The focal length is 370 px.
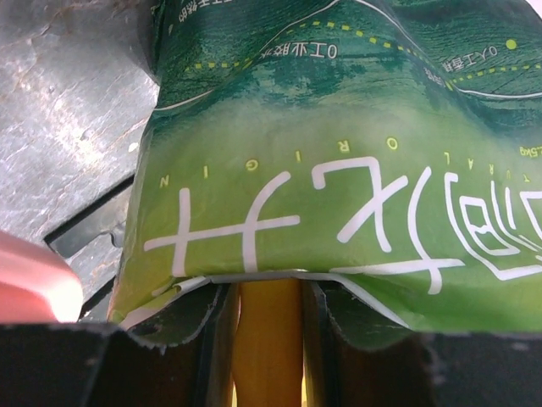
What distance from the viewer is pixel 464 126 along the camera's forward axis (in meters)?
0.144

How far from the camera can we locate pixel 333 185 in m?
0.114

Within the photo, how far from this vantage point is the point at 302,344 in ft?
0.362

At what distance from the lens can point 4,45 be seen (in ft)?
0.450

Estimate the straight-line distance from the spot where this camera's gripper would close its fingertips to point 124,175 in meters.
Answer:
0.154

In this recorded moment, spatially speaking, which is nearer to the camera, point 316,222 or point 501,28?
point 316,222

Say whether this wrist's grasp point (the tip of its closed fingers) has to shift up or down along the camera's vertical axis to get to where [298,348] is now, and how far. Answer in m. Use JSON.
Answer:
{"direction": "down", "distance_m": 0.024}

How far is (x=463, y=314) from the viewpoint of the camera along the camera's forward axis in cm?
12.1

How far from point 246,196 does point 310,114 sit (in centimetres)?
3.5

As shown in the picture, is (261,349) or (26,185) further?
(26,185)

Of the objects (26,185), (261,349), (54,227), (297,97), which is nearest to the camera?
(261,349)

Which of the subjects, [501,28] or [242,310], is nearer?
[242,310]

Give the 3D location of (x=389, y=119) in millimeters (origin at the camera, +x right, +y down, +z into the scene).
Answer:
(40, -29, 125)

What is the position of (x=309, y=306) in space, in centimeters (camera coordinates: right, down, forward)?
(1.0, 2.6, 9.4)

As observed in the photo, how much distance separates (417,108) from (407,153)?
21 mm

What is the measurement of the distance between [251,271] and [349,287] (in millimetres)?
28

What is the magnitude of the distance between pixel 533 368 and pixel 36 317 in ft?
0.369

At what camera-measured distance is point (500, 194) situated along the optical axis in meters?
0.142

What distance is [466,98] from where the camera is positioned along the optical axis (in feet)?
0.523

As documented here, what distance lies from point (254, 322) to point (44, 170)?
152 millimetres

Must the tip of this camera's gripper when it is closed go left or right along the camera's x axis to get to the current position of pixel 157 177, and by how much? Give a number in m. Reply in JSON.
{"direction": "left", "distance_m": 0.038}

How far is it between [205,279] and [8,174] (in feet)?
0.446

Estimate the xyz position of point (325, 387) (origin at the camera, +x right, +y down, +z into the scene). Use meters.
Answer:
(0.010, 0.033, 0.066)

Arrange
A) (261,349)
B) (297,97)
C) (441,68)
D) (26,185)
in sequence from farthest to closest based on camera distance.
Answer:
(26,185) → (441,68) → (297,97) → (261,349)

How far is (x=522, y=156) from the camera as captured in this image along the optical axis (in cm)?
15.7

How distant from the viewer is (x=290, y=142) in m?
0.121

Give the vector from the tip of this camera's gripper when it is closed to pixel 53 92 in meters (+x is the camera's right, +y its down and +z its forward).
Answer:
(-0.099, -0.070, 0.018)
